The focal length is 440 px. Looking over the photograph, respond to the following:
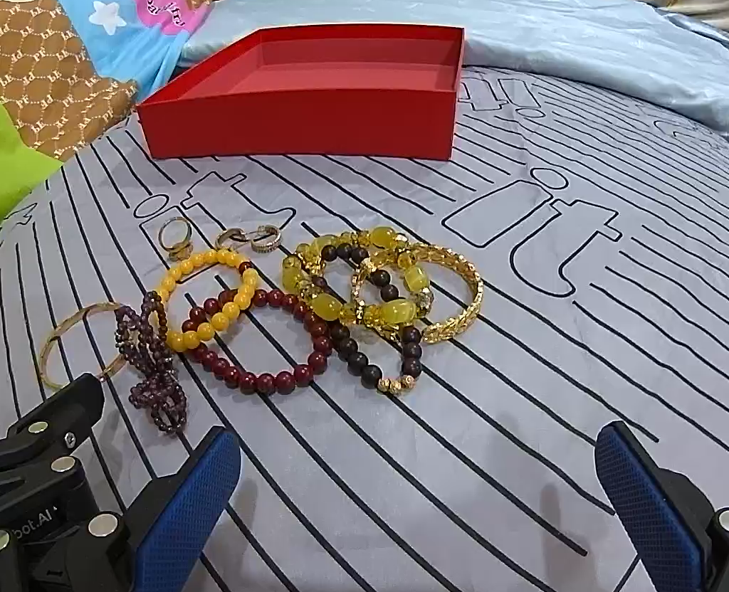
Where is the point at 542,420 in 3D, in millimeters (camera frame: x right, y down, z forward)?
(66, 47, 151)

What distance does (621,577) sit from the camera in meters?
0.104

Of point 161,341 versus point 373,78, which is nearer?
point 161,341

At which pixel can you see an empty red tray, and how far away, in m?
[302,122], 0.280 m

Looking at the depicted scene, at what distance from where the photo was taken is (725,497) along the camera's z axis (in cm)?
11.4

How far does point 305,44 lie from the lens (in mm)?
451

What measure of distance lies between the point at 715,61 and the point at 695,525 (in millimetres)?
922

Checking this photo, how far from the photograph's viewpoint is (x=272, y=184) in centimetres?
27.4

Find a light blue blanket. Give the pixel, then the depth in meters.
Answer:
(630, 37), 0.537 meters

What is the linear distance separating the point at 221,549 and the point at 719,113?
0.602 metres

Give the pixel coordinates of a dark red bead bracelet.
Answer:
(267, 350)

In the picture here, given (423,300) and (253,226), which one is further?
(253,226)

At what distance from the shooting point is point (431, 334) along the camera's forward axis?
17.8 centimetres

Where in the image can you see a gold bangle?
[67,339]

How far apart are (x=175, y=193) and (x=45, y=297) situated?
0.372ft

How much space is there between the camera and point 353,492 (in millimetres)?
139

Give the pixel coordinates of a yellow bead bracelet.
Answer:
[210,293]

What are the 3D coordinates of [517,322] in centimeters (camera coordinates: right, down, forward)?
(6.7, 1.2, 18.5)

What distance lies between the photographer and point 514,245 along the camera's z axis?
220 millimetres

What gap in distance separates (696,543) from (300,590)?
4.42 inches

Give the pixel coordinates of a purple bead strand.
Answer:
(153, 364)

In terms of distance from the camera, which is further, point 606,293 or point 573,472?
point 606,293

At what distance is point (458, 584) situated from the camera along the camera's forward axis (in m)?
0.113
